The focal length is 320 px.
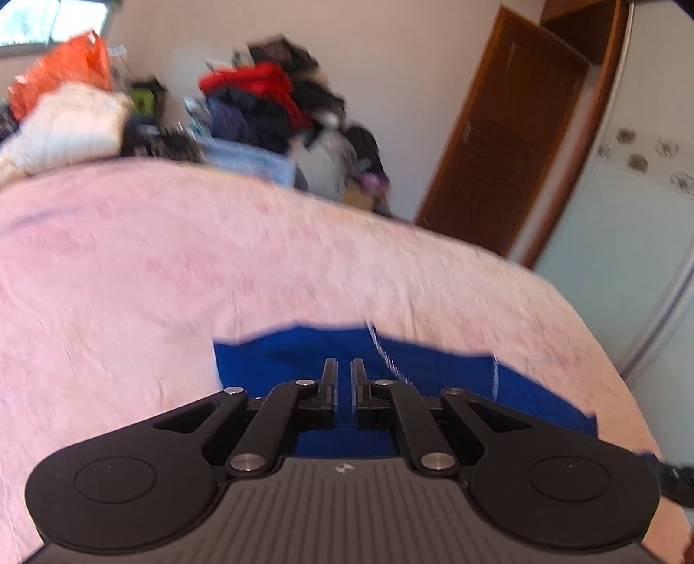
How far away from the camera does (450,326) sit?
1.533 feet

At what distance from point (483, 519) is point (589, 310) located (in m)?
1.312

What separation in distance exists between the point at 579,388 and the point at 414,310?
0.330m

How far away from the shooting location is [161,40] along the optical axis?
1.805 meters

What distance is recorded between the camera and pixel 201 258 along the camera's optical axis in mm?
399

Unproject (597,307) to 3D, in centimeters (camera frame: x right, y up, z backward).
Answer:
(94.9, -7.3, -93.2)

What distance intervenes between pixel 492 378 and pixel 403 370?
135 millimetres

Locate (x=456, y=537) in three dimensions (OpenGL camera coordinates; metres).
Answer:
(0.018, -0.040, -0.038)

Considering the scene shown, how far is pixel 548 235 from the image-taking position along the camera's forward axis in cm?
131.7

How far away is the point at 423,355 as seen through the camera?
0.384 m

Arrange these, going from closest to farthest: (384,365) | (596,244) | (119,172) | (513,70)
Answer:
1. (384,365)
2. (119,172)
3. (596,244)
4. (513,70)

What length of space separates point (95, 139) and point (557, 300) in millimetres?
1197

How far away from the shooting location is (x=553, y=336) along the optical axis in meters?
0.548

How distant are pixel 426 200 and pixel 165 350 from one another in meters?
2.421

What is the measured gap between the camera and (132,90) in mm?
1765

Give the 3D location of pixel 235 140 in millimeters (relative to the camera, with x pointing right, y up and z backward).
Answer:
(-558, 772, -1508)

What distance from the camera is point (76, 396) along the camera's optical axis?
0.614 feet

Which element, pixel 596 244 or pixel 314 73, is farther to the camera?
pixel 314 73

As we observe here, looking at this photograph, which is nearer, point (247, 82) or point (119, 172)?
point (119, 172)

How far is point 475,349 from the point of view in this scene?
43.6cm

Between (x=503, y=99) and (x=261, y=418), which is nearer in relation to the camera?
(x=261, y=418)

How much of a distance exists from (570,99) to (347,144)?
1.916 metres

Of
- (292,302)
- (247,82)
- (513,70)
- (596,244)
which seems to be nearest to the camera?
(292,302)
